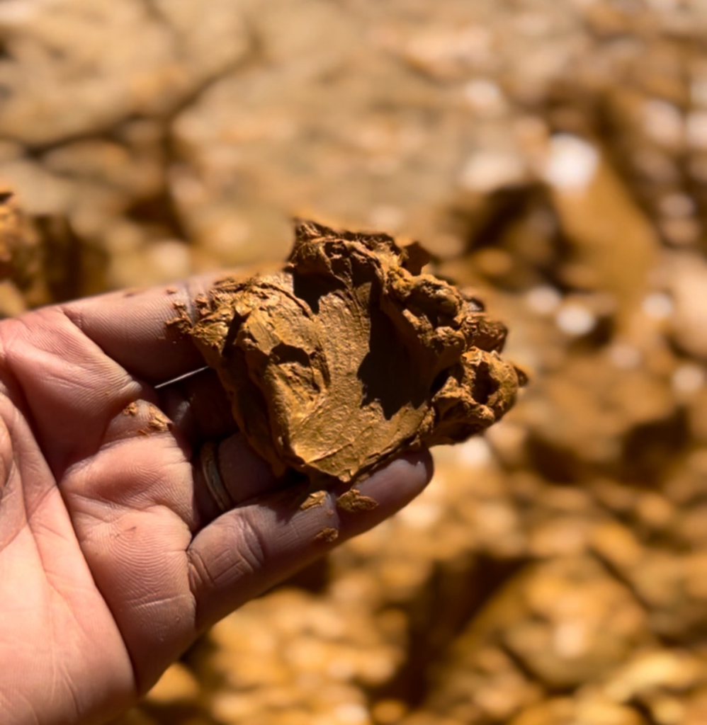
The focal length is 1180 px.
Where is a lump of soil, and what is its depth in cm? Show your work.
Position in the image: (353, 355)
Endpoints: (193, 337), (521, 374)
Apparent span = √((521 − 193)² + (374 − 337)²) = 330 px
True span ≈ 7.5 cm
Distance from the camera = focal length × true span ÷ apparent span = 1180 × 7.5 ÷ 330 = 26.8 cm
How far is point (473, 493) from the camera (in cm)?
34.1
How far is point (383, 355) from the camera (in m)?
0.272
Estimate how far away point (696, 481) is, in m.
0.344
